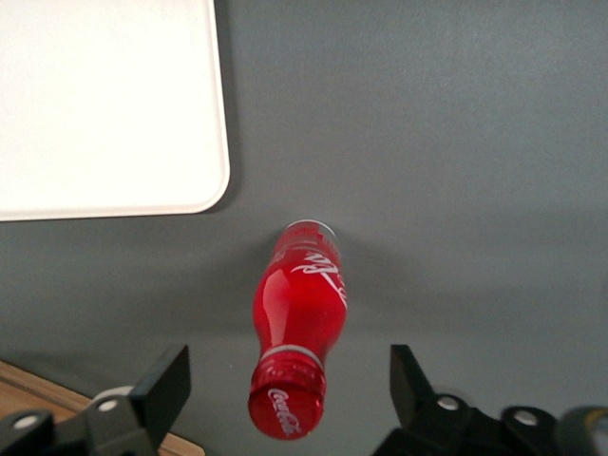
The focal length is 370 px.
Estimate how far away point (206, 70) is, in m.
0.27
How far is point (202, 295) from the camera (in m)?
0.31
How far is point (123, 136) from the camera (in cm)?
28.0
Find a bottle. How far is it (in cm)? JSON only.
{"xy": [300, 294], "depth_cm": 17.0}
